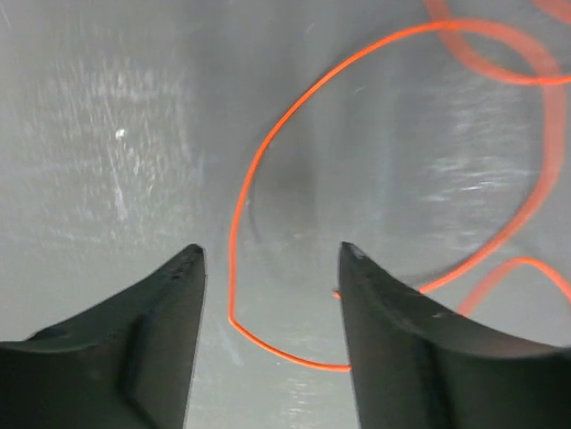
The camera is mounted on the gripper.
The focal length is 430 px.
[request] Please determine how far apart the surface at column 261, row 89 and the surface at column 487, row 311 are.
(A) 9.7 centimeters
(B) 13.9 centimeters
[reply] (B) 13.9 centimeters
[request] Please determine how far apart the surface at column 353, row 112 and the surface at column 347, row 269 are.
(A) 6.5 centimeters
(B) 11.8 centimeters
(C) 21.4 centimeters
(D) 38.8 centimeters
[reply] (A) 6.5 centimeters
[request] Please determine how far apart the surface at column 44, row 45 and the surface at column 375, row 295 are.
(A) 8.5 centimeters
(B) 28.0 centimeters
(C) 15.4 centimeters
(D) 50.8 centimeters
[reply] (C) 15.4 centimeters
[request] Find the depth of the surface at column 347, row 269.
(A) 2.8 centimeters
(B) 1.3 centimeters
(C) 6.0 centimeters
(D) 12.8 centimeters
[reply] (D) 12.8 centimeters
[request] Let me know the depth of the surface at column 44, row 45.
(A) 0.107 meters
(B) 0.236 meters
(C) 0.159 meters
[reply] (C) 0.159 meters
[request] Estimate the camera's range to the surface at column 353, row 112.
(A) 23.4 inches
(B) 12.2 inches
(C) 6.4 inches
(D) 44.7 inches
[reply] (C) 6.4 inches
